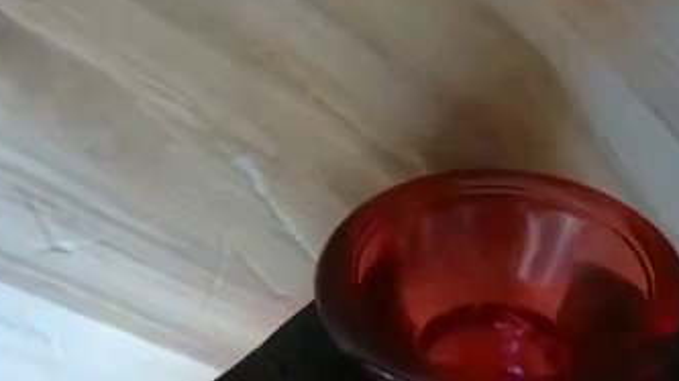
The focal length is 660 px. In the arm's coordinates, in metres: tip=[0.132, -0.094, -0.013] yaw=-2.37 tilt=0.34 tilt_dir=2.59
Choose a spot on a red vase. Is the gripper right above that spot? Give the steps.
Red vase: at (504, 302)
Spot straight below the gripper: (491, 298)
Error right in the picture ≈ 0.001 m
Error up in the picture ≈ 0.008 m
Picture right, in the arm's axes = (cos(yaw), sin(yaw)) = (cos(-2.37), sin(-2.37)) = (-0.717, -0.697)
Picture up, in the arm's axes = (-sin(yaw), cos(yaw)) = (0.697, -0.717)
Move = error right × picture right + error up × picture up = 0.001 × (-0.717, -0.697) + 0.008 × (0.697, -0.717) = (0.005, -0.006) m
Goal = tip + move = (0.132, -0.094) + (0.005, -0.006) = (0.137, -0.100) m
Length of the move = √(0.005² + (-0.006)²) = 0.008 m
Lined up (within 0.02 m)? 0.008 < 0.02, so yes
